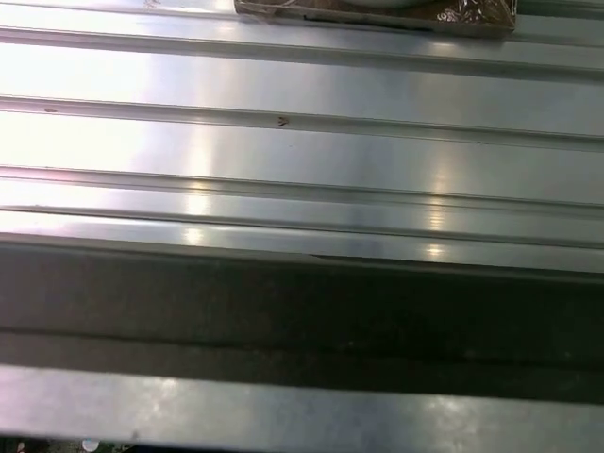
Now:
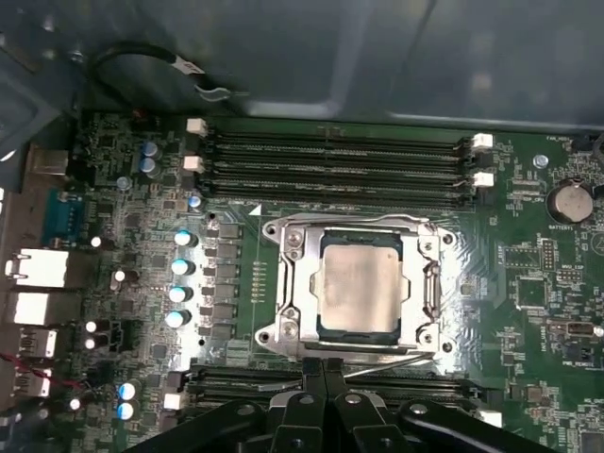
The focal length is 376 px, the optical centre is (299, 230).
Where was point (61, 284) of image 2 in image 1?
out of view
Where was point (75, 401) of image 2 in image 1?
out of view
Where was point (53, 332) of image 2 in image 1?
out of view
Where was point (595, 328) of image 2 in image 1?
out of view
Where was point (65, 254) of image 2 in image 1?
out of view
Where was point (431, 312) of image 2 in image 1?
out of view
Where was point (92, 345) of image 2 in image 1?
out of view
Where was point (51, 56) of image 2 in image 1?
out of view
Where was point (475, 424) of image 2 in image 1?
on the gripper
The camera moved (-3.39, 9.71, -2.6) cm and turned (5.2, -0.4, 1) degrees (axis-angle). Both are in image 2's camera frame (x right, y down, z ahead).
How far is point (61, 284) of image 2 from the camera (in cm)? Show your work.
In image 1: out of view, so can't triangulate
Depth by eye ≈ 16.7 cm
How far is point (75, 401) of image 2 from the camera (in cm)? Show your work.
In image 1: out of view, so can't triangulate
Depth by eye ≈ 17.6 cm
